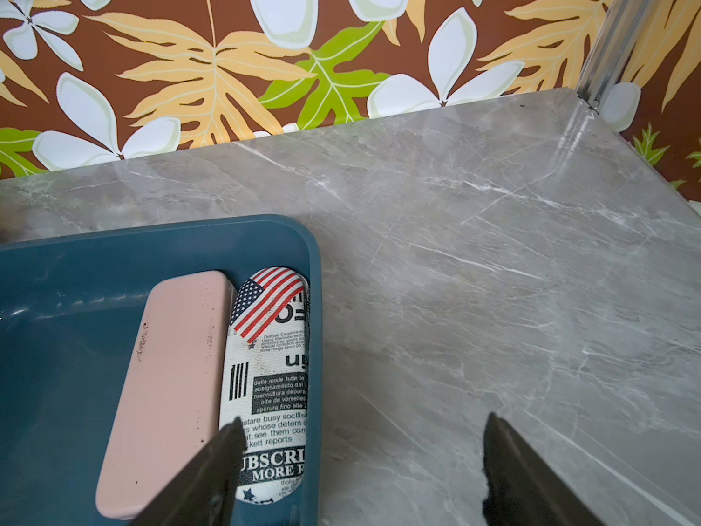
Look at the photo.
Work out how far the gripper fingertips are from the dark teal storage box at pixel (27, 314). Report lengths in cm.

38.2 centimeters

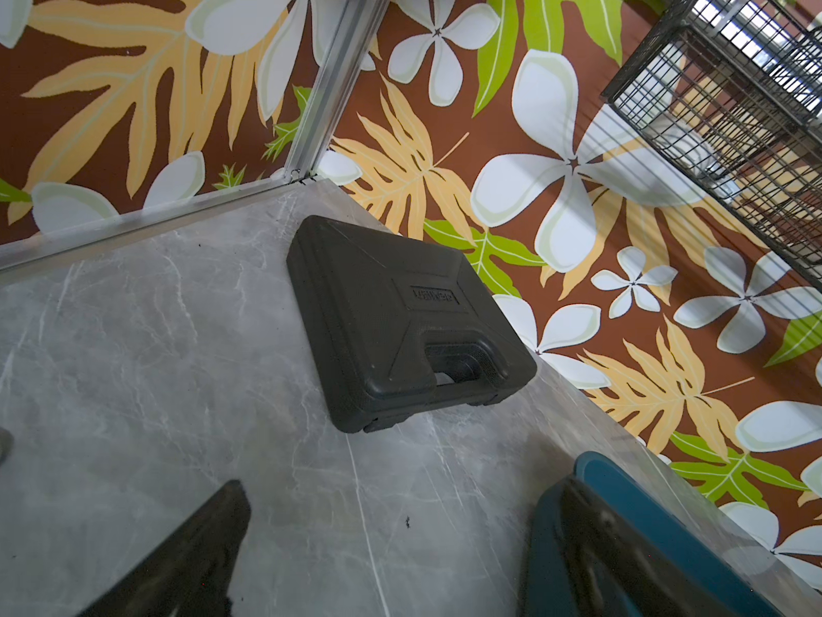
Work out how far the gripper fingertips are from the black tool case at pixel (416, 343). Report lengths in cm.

19.0 centimeters

